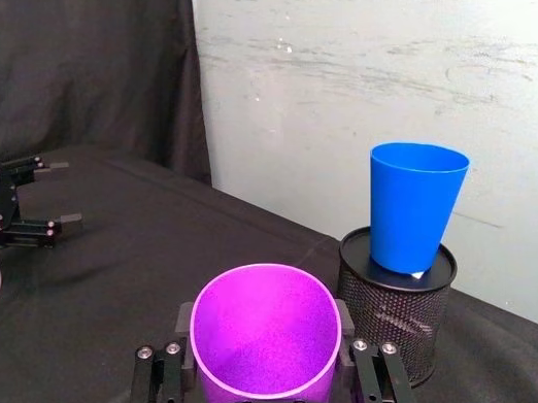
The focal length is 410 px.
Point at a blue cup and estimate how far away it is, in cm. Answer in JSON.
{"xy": [415, 177], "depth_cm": 25.0}
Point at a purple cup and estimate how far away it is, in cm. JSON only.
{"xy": [265, 320], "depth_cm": 17.1}
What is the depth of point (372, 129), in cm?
71.4
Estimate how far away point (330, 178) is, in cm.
81.5
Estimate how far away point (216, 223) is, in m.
0.550
